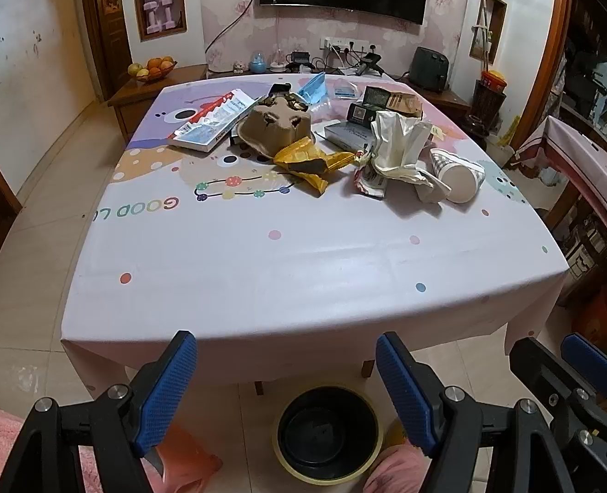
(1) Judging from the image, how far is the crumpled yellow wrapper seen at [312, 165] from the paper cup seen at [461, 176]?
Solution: It comes to 0.19 m.
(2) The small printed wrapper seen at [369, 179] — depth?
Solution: Estimated at 0.33 m.
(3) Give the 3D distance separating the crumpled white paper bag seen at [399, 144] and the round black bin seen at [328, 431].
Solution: Somewhere around 0.75 m.
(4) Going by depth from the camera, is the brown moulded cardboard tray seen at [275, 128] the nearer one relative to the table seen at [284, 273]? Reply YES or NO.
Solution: NO
